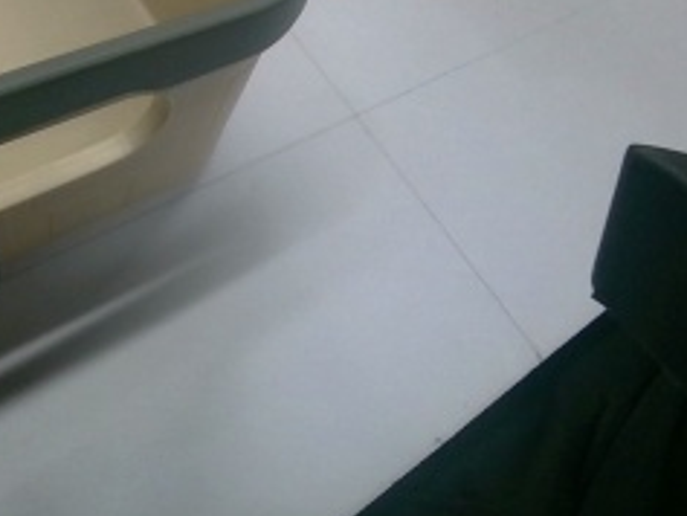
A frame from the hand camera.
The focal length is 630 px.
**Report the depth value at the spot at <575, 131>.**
27.5 cm

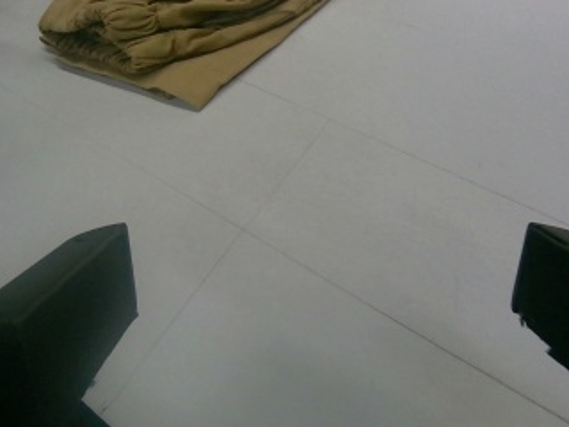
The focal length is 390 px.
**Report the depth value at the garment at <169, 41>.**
25.9 cm

